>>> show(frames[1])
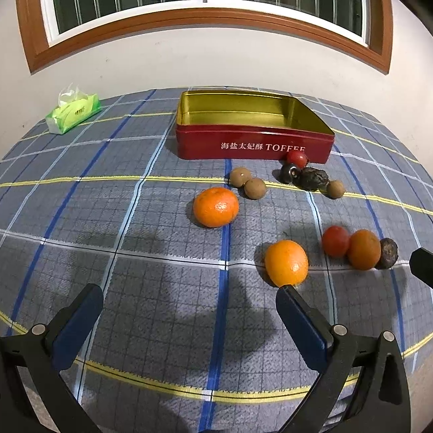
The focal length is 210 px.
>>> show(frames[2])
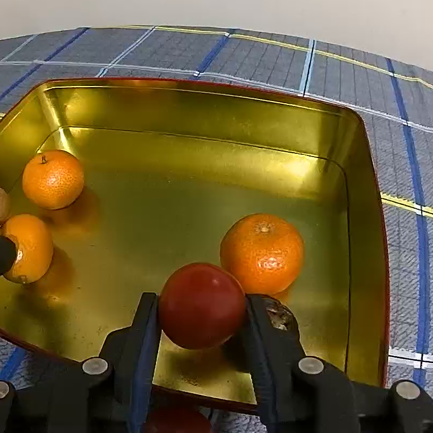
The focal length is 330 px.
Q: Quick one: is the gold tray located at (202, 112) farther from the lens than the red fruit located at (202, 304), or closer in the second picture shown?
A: farther
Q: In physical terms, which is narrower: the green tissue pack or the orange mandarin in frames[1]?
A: the orange mandarin
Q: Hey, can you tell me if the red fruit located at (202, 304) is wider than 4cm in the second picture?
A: no
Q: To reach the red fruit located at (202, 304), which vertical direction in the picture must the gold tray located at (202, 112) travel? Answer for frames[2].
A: down
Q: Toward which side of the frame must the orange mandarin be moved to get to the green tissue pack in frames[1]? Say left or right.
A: left
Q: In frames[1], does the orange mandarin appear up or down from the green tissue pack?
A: down
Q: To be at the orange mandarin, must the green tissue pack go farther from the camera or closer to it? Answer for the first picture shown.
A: closer
